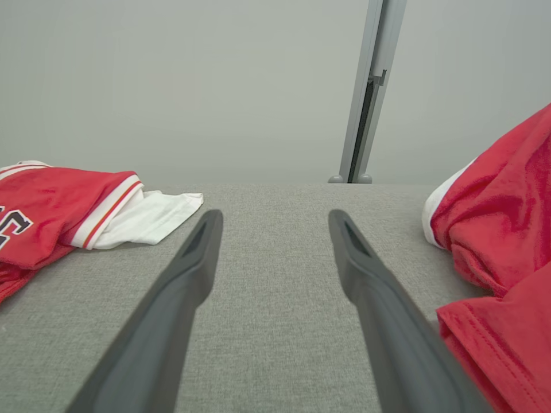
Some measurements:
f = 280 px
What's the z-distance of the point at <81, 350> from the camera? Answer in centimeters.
around 18 centimeters

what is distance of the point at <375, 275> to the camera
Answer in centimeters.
around 8 centimeters

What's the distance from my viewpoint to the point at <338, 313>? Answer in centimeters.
around 21 centimeters

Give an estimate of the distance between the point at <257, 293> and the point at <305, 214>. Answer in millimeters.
around 132 millimeters

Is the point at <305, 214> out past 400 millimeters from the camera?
no

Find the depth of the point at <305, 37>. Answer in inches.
around 22 inches

